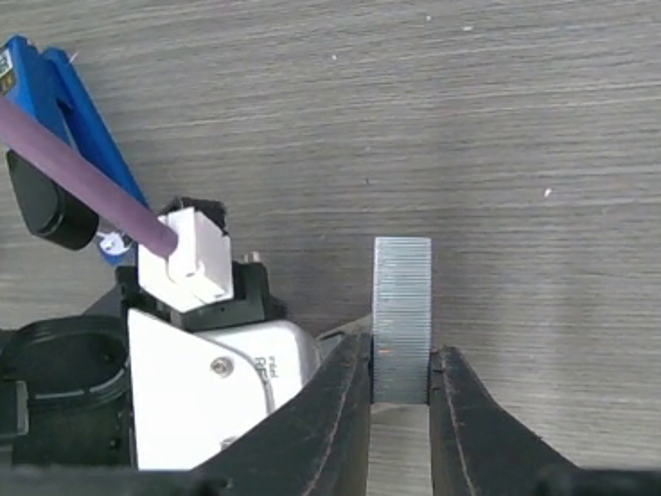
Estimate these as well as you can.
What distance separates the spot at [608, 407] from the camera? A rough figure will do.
0.28 metres
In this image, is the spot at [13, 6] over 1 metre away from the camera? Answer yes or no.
No
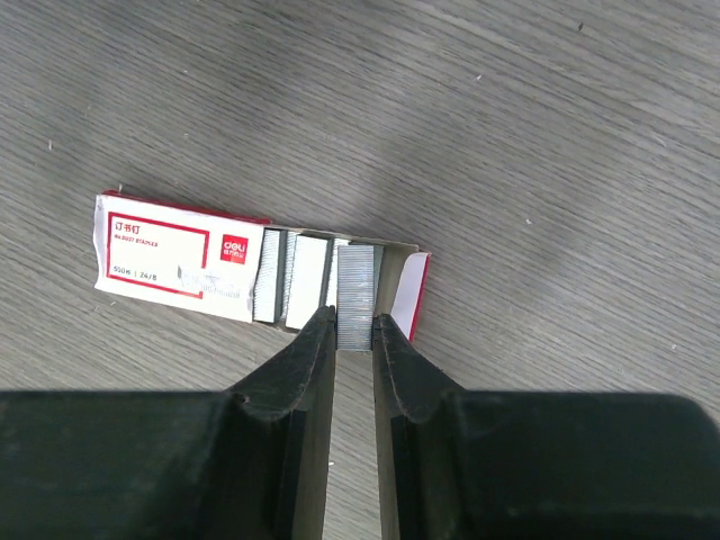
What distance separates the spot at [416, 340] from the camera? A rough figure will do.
0.17 metres
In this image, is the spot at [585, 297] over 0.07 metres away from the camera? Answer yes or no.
Yes
